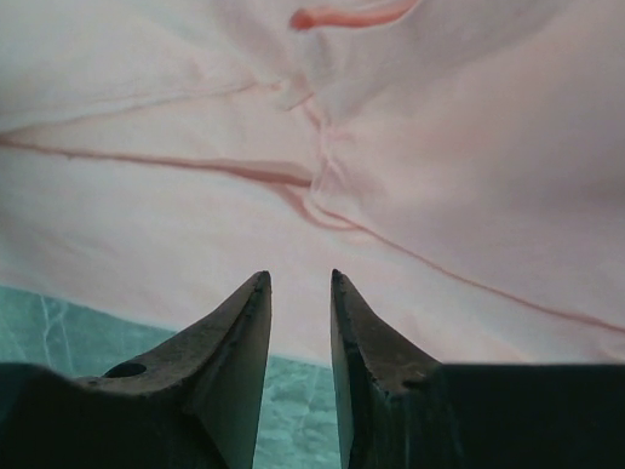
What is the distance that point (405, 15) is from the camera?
17.4cm

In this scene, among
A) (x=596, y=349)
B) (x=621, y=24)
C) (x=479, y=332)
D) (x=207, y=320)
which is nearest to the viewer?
(x=207, y=320)

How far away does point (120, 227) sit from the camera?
11.94 inches

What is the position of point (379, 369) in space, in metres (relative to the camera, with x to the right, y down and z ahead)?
(0.011, 0.022, 0.077)

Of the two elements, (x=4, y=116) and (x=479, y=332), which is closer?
(x=479, y=332)

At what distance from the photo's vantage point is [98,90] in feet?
0.861

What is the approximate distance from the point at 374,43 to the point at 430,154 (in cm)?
4.9

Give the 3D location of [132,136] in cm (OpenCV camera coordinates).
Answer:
(-10.1, -5.5, 26.5)

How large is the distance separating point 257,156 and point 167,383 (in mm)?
177

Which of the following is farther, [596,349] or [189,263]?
[189,263]

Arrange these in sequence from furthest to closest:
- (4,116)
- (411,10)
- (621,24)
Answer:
(4,116), (411,10), (621,24)

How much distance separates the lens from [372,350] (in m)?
0.086

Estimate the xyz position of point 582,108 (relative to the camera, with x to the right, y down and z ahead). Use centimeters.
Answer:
(9.3, -4.4, 16.2)

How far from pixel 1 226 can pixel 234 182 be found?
240 millimetres

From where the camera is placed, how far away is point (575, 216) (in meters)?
0.177

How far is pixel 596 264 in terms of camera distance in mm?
180

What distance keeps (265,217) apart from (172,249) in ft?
0.251

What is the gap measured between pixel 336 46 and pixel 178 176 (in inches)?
4.62

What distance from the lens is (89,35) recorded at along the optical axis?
250 mm

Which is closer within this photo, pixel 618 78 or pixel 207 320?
pixel 207 320

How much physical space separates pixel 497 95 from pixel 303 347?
16.9 cm

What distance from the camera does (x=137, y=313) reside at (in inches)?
13.17

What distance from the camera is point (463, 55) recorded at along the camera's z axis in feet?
0.561
